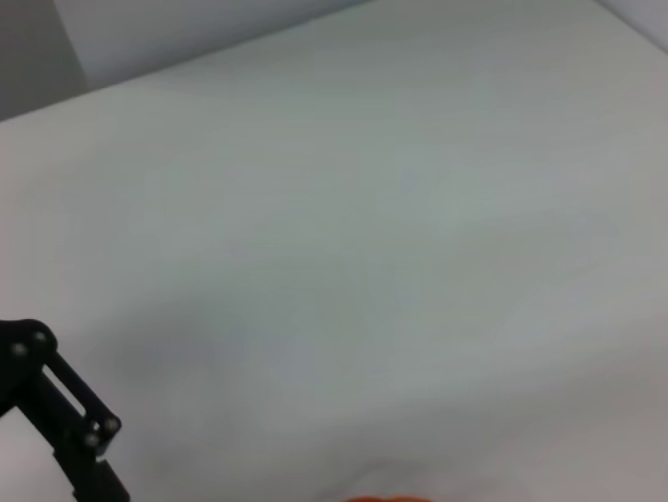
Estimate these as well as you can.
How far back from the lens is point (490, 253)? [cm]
45.1 cm.
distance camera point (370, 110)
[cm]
56.4 cm.
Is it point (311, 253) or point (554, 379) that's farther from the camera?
Point (311, 253).
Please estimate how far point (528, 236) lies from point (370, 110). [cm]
16.5 cm.
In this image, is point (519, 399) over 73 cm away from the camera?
Nope.
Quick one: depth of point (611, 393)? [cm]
37.8 cm.
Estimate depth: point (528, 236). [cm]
45.5 cm.
